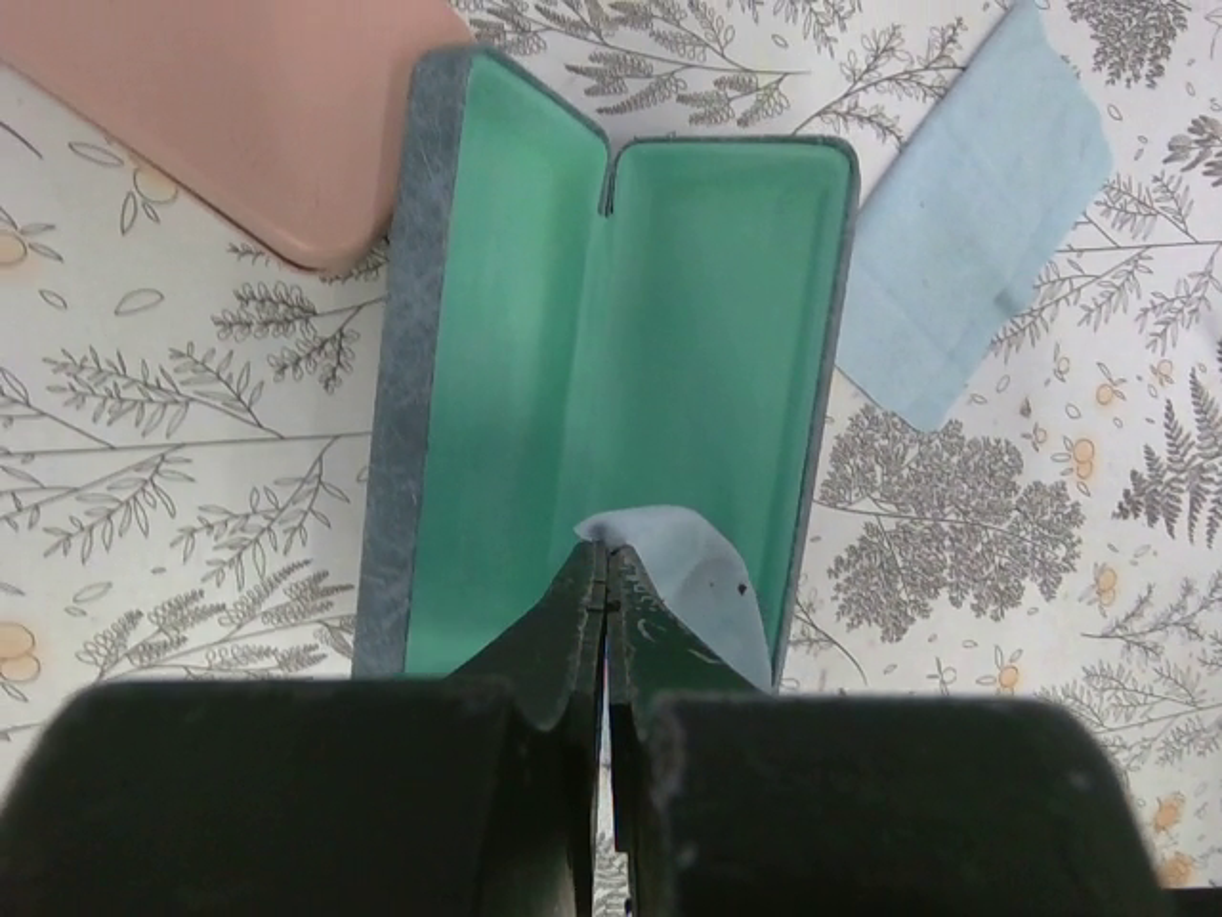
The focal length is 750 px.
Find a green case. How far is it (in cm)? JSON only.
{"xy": [608, 335], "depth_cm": 21.5}
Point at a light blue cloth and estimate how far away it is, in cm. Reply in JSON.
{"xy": [995, 180], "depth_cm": 26.2}
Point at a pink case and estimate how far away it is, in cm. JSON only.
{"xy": [270, 104], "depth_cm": 16.4}
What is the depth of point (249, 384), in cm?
19.6
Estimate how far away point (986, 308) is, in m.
0.268
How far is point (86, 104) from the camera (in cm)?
15.5
